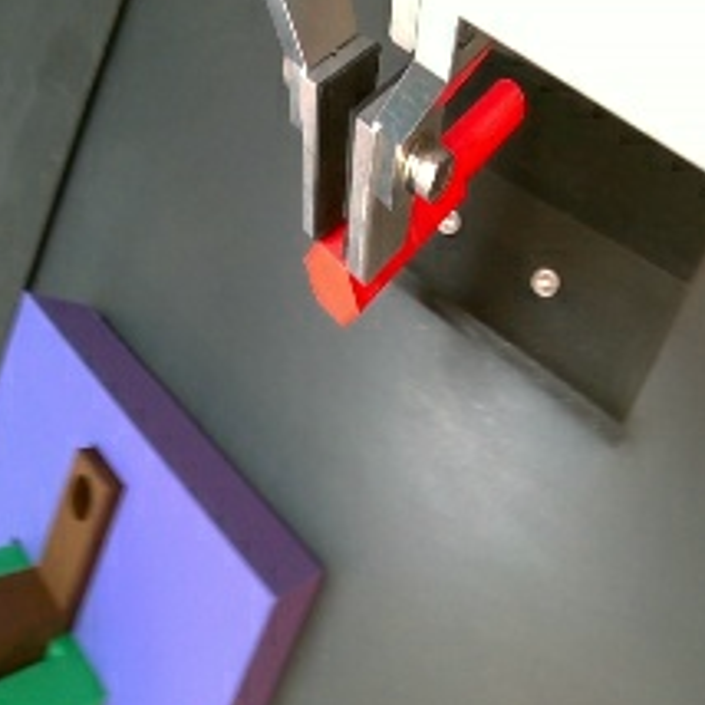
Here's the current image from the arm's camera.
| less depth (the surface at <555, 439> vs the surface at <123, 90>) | the surface at <555, 439> |
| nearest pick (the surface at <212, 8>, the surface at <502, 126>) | the surface at <502, 126> |
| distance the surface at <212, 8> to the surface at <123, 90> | 3.5 in |
